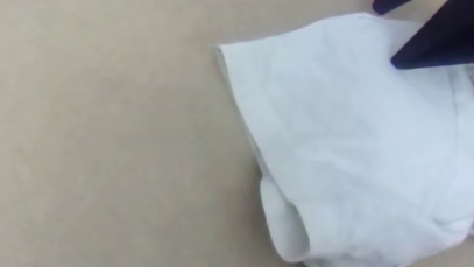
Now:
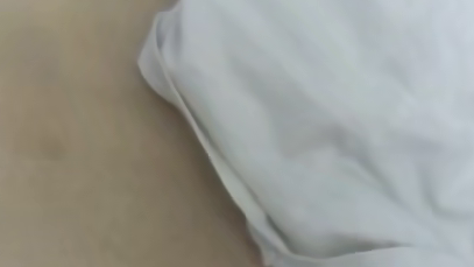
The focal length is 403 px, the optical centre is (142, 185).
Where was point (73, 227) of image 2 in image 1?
[4, 132]
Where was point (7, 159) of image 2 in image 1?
out of view
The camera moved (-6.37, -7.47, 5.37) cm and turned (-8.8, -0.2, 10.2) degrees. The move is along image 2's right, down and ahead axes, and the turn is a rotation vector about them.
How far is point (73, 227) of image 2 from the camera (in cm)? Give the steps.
In image 1: (4, 132)
Lens distortion: too large to triangulate
Depth ~ 18.5 cm
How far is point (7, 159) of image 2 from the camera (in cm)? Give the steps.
In image 1: out of view, so can't triangulate
Depth ~ 18.4 cm
